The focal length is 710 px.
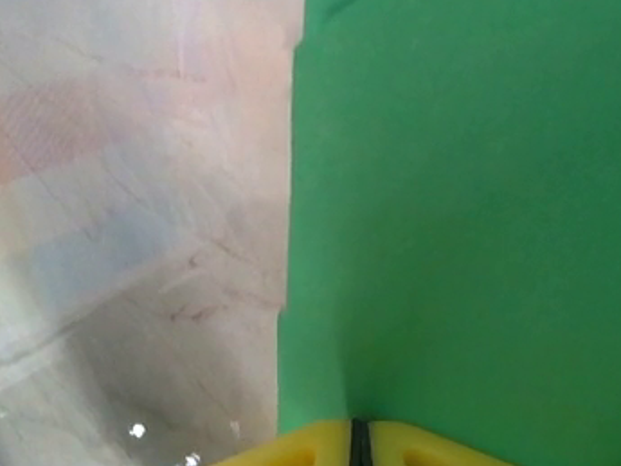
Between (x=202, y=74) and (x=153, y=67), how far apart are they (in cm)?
1.2

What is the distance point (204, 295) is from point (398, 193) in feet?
0.182

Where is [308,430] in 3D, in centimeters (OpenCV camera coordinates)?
(0.0, 2.4, 8.7)

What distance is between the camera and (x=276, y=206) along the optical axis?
0.093 meters

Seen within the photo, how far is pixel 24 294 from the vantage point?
20.0 centimetres

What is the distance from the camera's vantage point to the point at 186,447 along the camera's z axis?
153 millimetres

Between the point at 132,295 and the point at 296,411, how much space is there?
0.051 metres

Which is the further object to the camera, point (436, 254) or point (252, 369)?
point (252, 369)

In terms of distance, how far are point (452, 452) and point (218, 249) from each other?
47 mm

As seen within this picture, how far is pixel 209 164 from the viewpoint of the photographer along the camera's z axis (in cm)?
10.1

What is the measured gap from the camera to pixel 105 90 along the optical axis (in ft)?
0.380

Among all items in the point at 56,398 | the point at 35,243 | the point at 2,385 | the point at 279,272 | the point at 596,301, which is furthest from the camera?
the point at 2,385

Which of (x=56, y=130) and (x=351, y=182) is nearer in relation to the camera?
(x=351, y=182)

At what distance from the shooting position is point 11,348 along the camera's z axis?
0.235m

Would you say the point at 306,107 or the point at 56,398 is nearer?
the point at 306,107

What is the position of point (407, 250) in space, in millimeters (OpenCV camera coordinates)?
(10, 2, 74)

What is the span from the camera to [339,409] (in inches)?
3.74

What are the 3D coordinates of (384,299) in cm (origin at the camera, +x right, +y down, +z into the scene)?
(0.8, 0.7, 8.0)

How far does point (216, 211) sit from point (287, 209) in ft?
0.056

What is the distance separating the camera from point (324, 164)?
7.8 centimetres

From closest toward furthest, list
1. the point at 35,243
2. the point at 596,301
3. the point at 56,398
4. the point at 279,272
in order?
the point at 596,301 < the point at 279,272 < the point at 35,243 < the point at 56,398

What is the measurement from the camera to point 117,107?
11.5 cm
